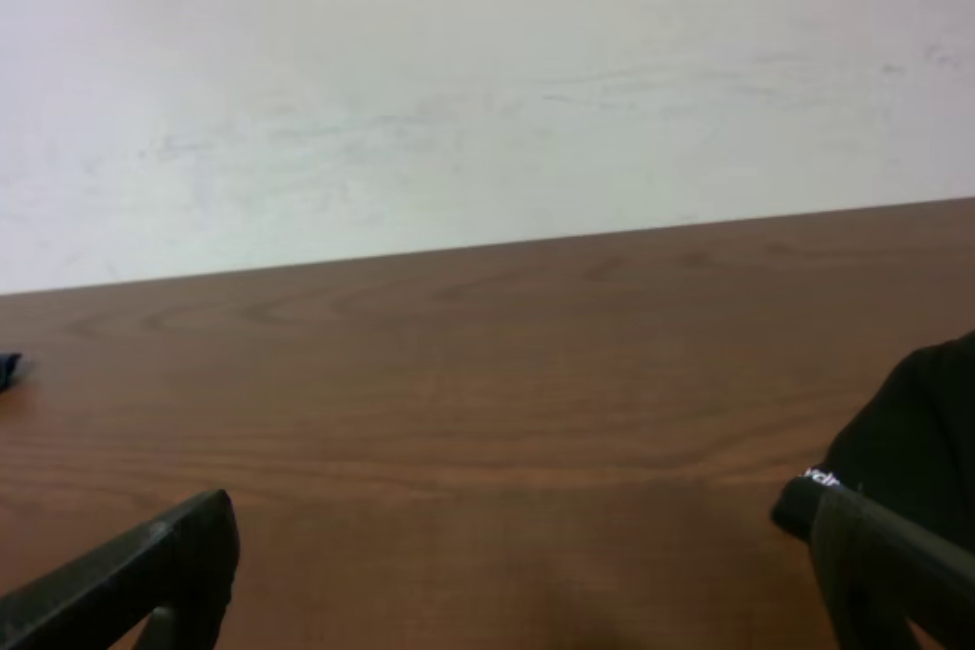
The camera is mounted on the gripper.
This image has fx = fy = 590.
- Do you know how far the fingertips are from the fabric at 968,448?
- about 28.5 centimeters
